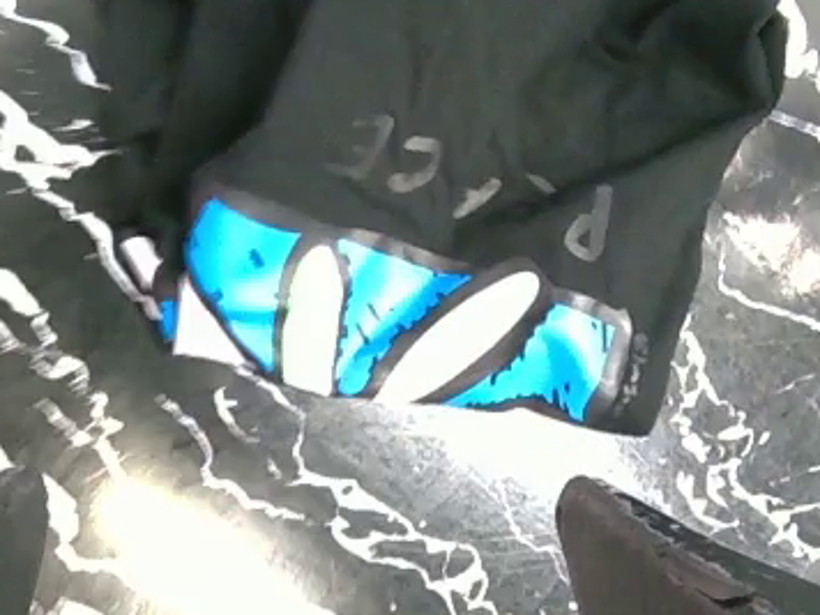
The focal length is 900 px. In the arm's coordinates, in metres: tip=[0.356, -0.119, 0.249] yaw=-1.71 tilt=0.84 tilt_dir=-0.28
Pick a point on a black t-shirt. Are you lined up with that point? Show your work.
Black t-shirt: at (496, 31)
Going straight down, the gripper lands at: (225, 408)
Gap right in the image ≈ 0.100 m
Gap up in the image ≈ 0.148 m
Image right, in the arm's axes = (cos(yaw), sin(yaw)) = (cos(-1.71), sin(-1.71)) = (-0.139, -0.990)
Image up, in the arm's axes = (-sin(yaw), cos(yaw)) = (0.990, -0.139)
Move = gap right * image right + gap up * image up = 0.100 * (-0.139, -0.990) + 0.148 * (0.990, -0.139) = (0.133, -0.120) m
New position = tip + move = (0.356, -0.119) + (0.133, -0.120) = (0.489, -0.239) m
Distance to move = sqrt(0.133^2 + (-0.120)^2) = 0.179 m
Lined up (within 0.02 m)? 0.179 >= 0.02, so no
